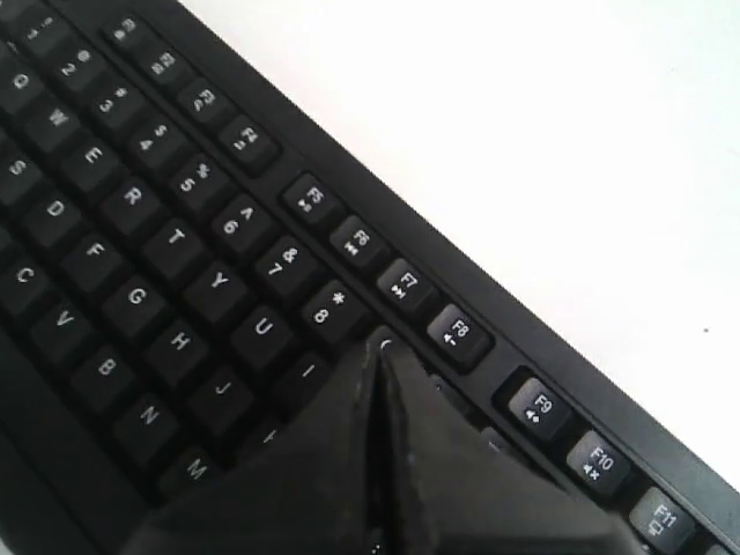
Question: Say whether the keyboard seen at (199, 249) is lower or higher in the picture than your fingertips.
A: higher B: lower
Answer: A

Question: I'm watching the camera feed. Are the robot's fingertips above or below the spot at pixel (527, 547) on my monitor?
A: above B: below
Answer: A

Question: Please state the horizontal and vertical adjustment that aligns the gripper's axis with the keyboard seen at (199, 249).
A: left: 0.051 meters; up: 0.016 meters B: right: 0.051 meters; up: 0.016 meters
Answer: A

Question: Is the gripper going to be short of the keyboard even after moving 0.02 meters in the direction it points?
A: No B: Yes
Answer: B

